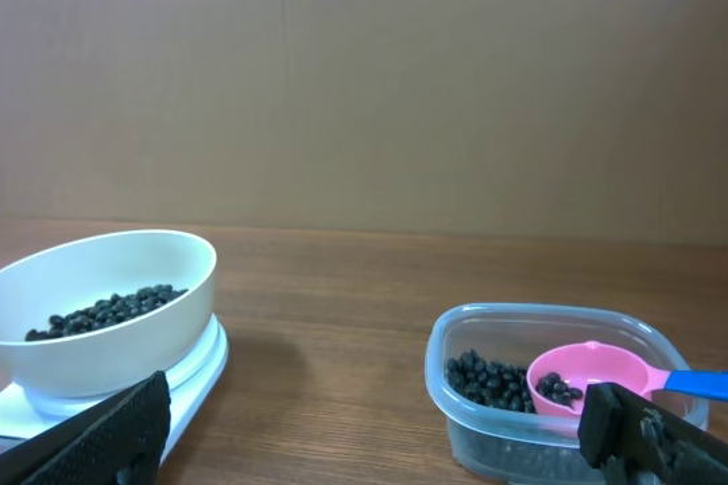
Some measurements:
the pink scoop at (x=592, y=363) distance along gripper axis: 17.4 centimeters.
Wrist-cam up/down from the gripper axis toward the scale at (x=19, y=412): Down.
forward gap from the jaw tips along the approach axis to the scale: 15.4 centimeters.
L/R of the pink scoop at (x=592, y=363) w.r.t. gripper: Right.
TCP to the white bowl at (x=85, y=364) along tool axis: 13.6 centimeters.
